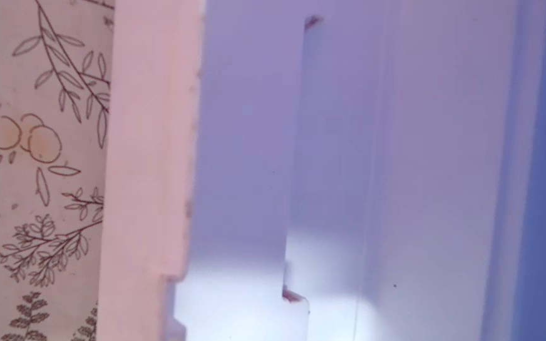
| line length the surface at 34,300 to the surface at 27,27 | 7.0 centimeters. |
| the surface at 15,145 / the surface at 99,74 distance | 3.1 centimeters. |
| the surface at 5,111 z distance from camera | 9.9 centimeters. |
| depth to the surface at 99,74 | 11.7 centimeters. |
